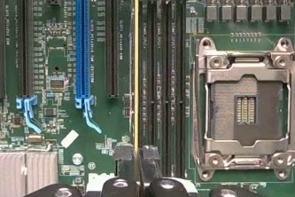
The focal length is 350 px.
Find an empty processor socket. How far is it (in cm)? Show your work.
Pixel: (248, 105)
Opposite edges: (245, 52), (245, 169)
Apparent size = 169 - 52 = 117 px
True size: about 8.3 cm
Depth = focal length * true size / apparent size = 350 * 8.3 / 117 = 24.8 cm
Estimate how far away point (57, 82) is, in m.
0.249
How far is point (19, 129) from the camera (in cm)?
25.2
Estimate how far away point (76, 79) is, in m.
0.242
